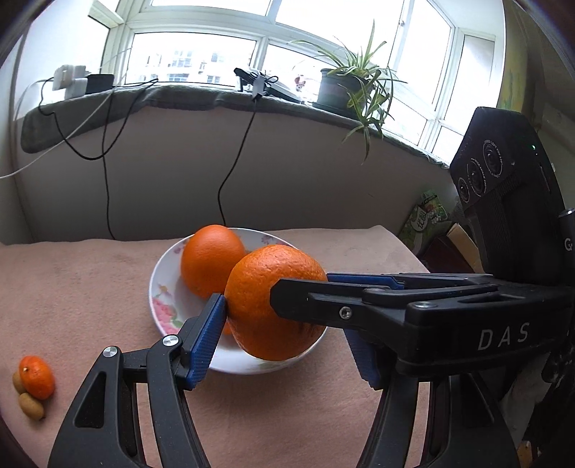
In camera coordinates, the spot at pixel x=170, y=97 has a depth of 26.8 centimetres.
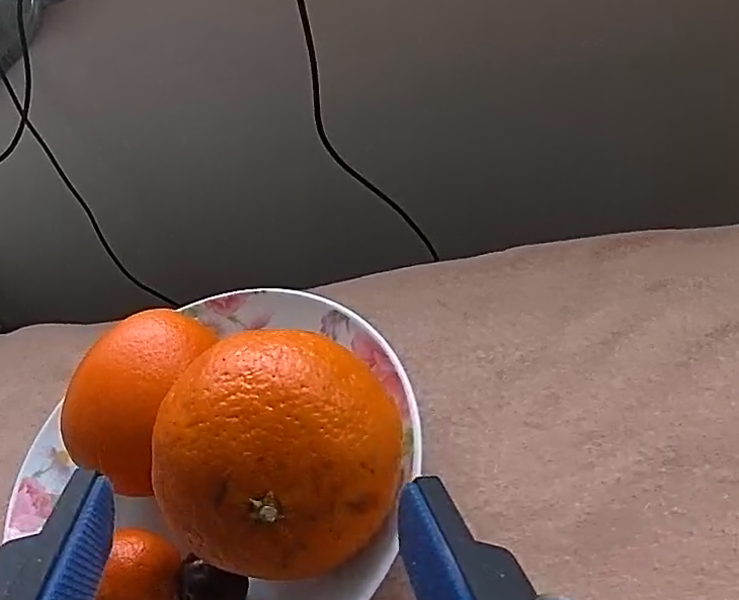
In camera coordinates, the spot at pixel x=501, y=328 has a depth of 25.2 centimetres.
